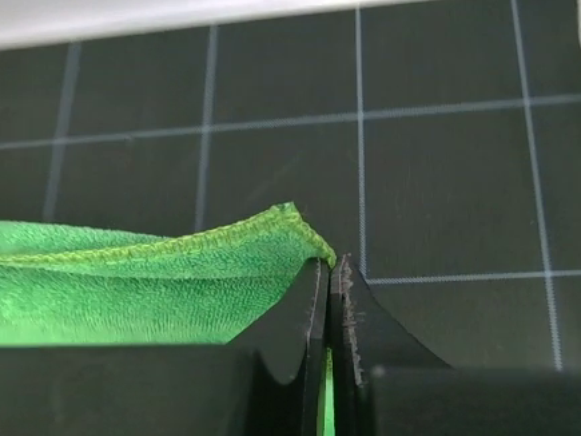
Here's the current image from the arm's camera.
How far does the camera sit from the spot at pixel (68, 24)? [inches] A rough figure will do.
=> 16in
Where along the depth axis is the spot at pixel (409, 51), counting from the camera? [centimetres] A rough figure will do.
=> 34cm
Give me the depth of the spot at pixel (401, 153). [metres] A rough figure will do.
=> 0.32m
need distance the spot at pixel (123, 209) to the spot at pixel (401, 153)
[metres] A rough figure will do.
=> 0.19m
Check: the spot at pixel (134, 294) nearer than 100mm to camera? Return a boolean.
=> false
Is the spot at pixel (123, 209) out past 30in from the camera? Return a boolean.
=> false
